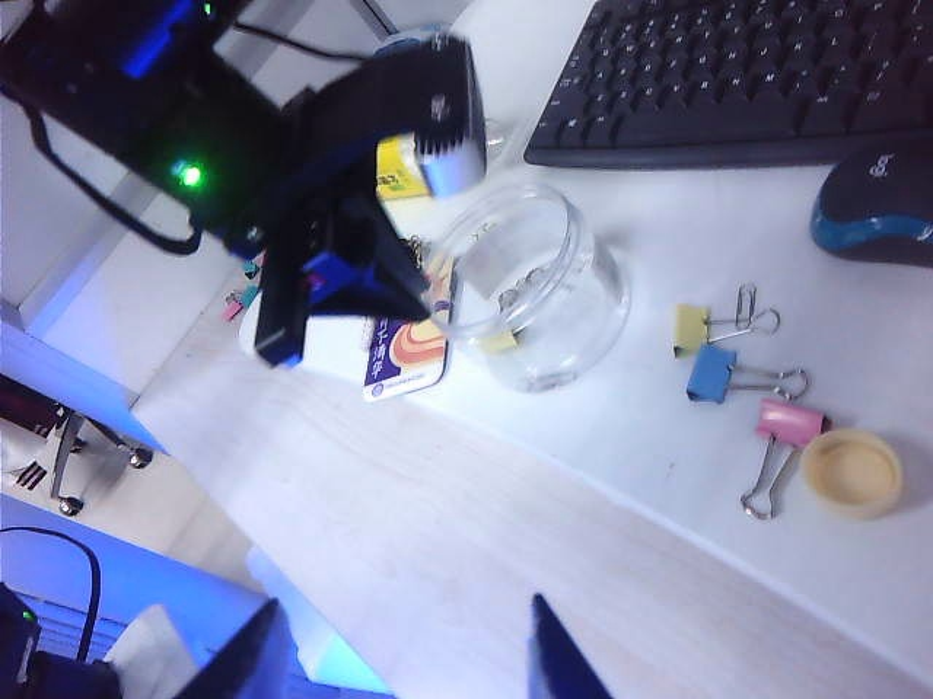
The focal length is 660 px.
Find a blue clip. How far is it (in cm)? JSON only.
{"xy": [710, 377], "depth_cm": 30.6}
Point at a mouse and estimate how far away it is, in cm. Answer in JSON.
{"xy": [872, 211], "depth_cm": 27.5}
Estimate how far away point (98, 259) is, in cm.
75.7
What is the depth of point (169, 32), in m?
0.222
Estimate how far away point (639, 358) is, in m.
0.346
